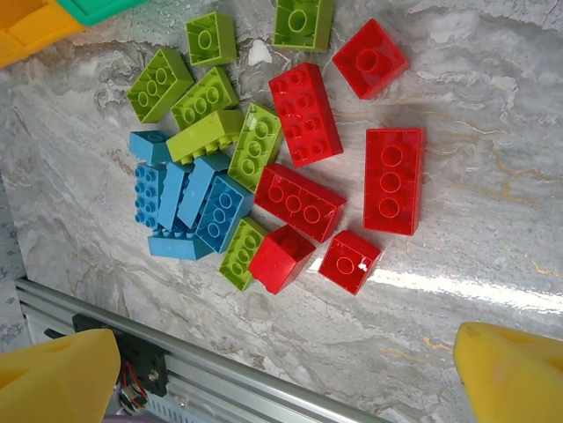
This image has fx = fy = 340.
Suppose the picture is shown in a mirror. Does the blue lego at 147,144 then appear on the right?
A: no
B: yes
B
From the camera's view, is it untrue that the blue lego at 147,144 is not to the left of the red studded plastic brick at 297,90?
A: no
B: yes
B
